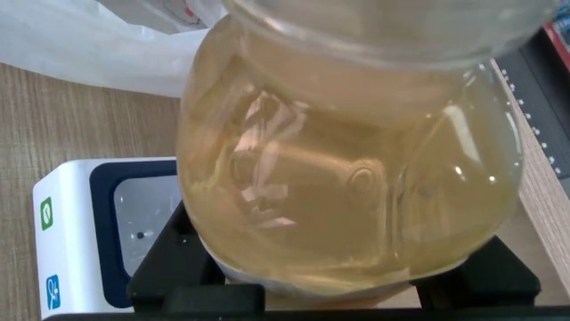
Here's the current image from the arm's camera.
**What's the range from the camera to the spot at [118, 69] in centimetres? Digits only.**
23.9

**What's the range from the camera to the spot at [101, 61] in centimetres? Digits only.**
22.9

**What's the range from the camera to the spot at [35, 39] in centimetres? Digits only.**
20.1

**What's the range from the camera to the spot at [170, 97] in centimetres? Digits only.**
27.5

